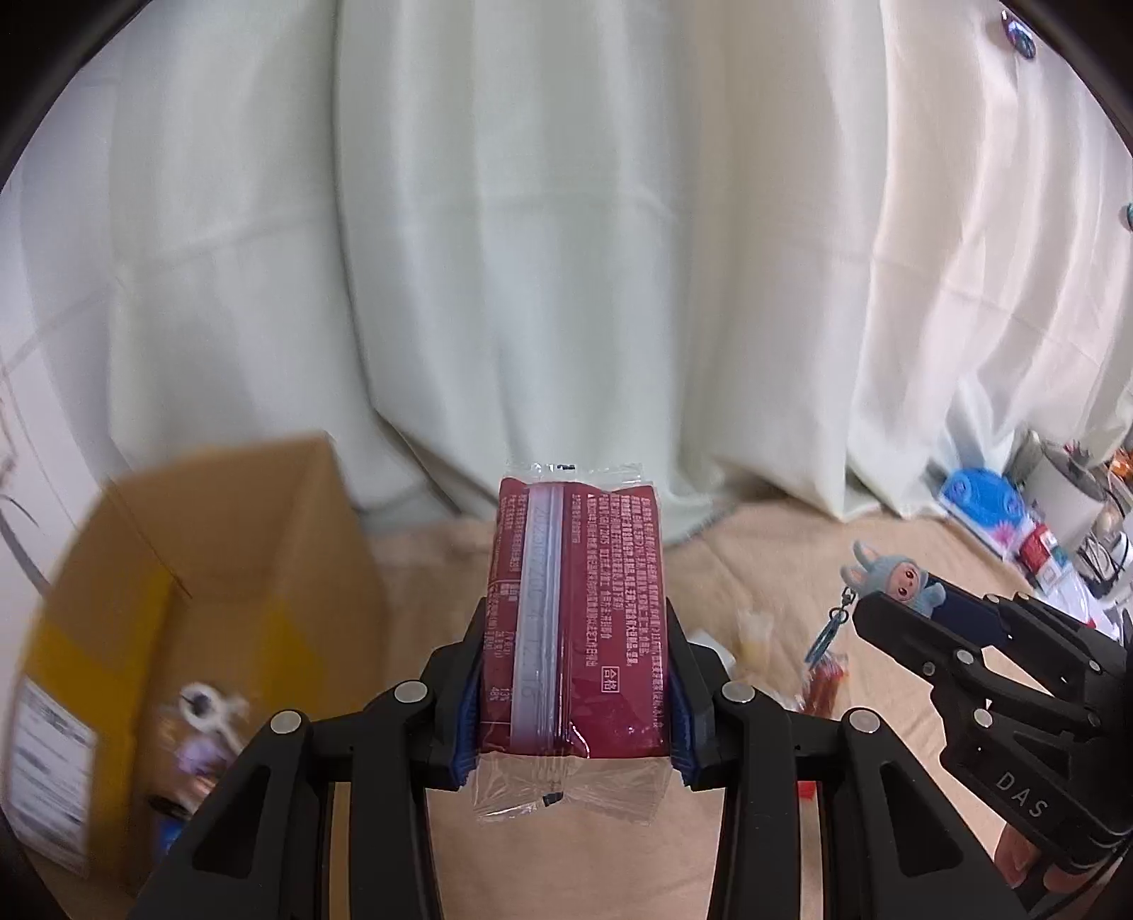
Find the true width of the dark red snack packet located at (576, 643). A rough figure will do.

around 4 cm

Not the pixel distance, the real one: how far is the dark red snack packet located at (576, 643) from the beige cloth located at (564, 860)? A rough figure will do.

around 22 cm

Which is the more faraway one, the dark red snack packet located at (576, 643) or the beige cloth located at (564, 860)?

the beige cloth

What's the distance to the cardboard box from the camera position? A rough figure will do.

around 30 cm

